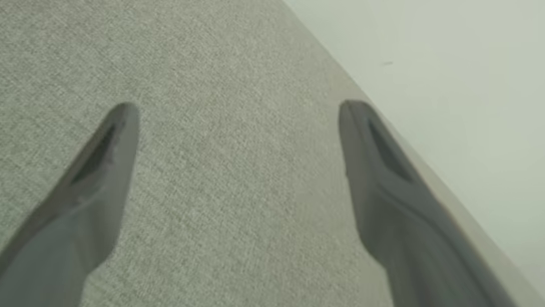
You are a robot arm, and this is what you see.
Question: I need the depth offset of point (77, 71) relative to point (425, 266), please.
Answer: ~12.9 cm.

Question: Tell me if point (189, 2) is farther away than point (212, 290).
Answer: Yes.

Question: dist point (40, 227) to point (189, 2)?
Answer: ~24.9 cm.

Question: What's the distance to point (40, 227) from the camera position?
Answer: ~7.3 cm.

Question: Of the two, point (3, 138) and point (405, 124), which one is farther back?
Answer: Point (405, 124).

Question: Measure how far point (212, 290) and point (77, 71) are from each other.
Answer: ~11.2 cm.

